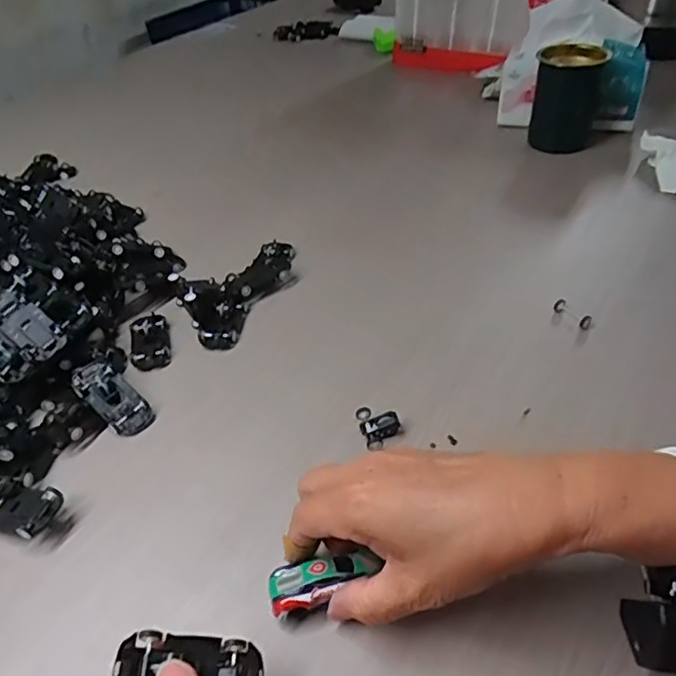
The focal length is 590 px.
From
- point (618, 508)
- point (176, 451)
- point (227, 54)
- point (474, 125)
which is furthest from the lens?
point (227, 54)

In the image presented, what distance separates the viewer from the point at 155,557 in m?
0.35

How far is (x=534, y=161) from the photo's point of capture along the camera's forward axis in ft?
2.34

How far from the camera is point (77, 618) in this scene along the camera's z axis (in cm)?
32.7

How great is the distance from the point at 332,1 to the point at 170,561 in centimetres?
131.7

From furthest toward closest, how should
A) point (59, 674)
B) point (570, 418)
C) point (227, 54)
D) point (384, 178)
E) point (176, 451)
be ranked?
point (227, 54)
point (384, 178)
point (570, 418)
point (176, 451)
point (59, 674)

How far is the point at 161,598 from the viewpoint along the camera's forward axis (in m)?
0.33

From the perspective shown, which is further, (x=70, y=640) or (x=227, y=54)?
(x=227, y=54)

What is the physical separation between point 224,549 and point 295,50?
102.8 cm

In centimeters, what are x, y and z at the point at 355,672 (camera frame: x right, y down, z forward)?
(0.9, 16.8, 29.0)

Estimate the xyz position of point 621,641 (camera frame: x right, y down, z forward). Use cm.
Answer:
(13.7, 14.7, 28.5)

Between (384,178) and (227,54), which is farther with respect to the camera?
(227,54)

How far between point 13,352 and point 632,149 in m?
0.66

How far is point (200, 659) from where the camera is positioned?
26.1 cm

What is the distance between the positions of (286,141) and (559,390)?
2.403 ft

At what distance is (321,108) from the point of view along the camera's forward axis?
1009mm

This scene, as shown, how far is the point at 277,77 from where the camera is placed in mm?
1098

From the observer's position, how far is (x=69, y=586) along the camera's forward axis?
1.109 ft

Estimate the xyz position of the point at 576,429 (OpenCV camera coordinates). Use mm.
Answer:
(190, 73, 472)

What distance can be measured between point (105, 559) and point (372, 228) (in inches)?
28.42

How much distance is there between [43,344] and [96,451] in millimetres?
91

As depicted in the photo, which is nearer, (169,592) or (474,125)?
(169,592)

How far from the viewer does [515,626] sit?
0.30m
